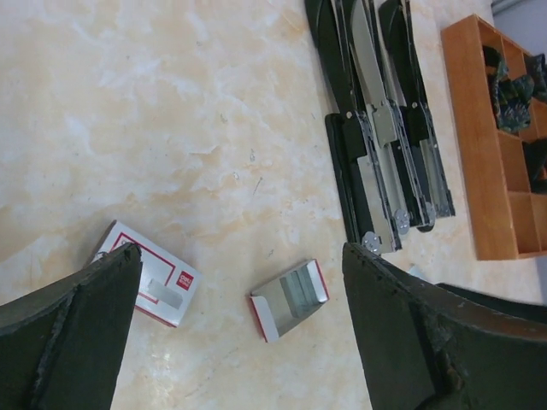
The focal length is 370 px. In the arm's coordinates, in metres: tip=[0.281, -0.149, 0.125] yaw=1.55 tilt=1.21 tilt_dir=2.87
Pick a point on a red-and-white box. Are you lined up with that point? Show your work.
Red-and-white box: at (170, 278)
Going straight down, the gripper lands at: (153, 271)
Offset right in the picture ≈ 0.012 m
Offset up in the picture ≈ -0.004 m
Picture right, in the arm's axes = (cos(yaw), sin(yaw)) = (cos(1.55), sin(1.55)) = (0.021, 1.000)
Picture up, in the arm's axes = (-sin(yaw), cos(yaw)) = (-1.000, 0.021)
Move = offset right × picture right + offset up × picture up = 0.012 × (0.021, 1.000) + (-0.004) × (-1.000, 0.021) = (0.004, 0.012) m
Target = tip + move = (0.281, -0.149) + (0.004, 0.012) = (0.285, -0.137) m
Length of the move = √(0.004² + 0.012²) = 0.013 m
Lined up (within 0.02 m)? 0.013 < 0.02, so yes
